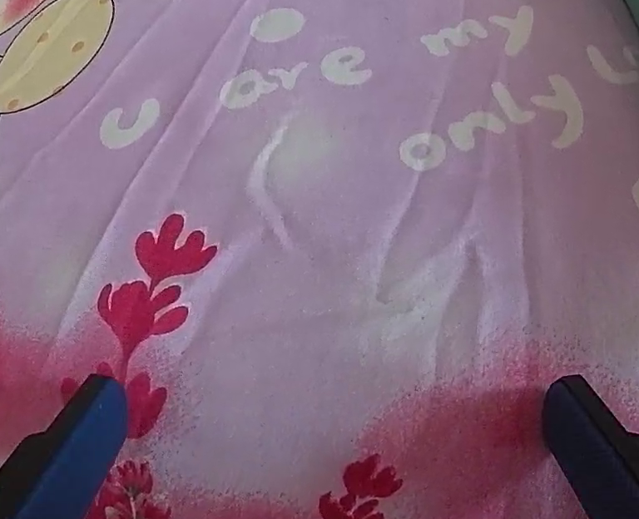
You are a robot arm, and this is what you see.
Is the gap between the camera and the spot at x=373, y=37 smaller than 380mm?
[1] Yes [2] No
1

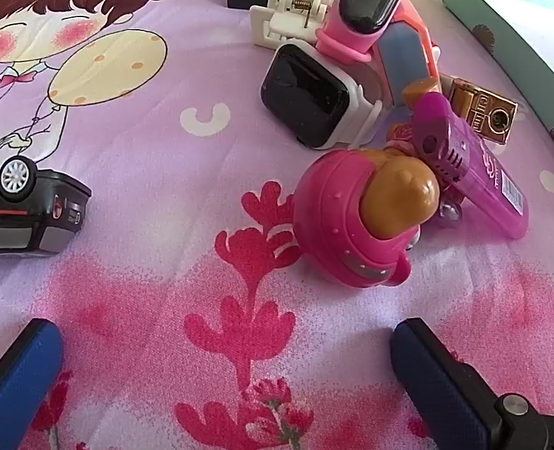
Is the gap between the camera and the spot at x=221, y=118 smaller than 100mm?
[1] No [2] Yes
1

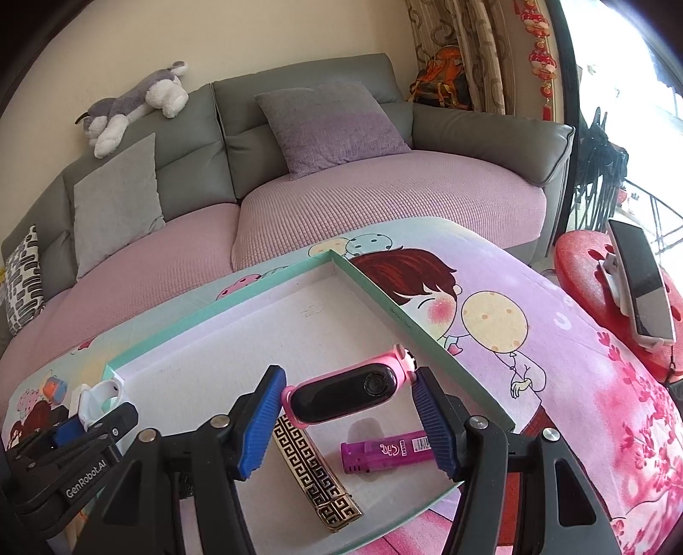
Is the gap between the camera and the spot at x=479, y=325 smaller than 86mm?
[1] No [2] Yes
1

